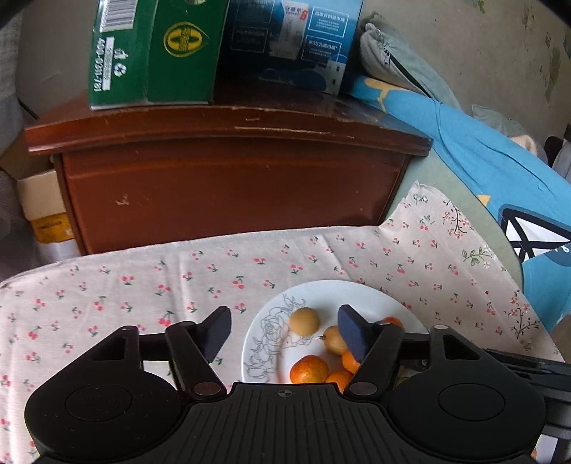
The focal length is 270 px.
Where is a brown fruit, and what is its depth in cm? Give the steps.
Position in the image: (304, 321)
Edges: (288, 322), (319, 322)
Apparent size = 319 - 288 = 31 px
Physical size ≈ 2.9 cm
Distance from the camera = focal length * physical size / apparent size = 270 * 2.9 / 31 = 25.3 cm
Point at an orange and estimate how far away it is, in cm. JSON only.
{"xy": [308, 369], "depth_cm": 19.3}
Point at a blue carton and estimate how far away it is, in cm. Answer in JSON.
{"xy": [296, 39], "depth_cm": 36.9}
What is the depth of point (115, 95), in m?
0.163
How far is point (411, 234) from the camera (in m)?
0.380
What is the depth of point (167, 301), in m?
0.246
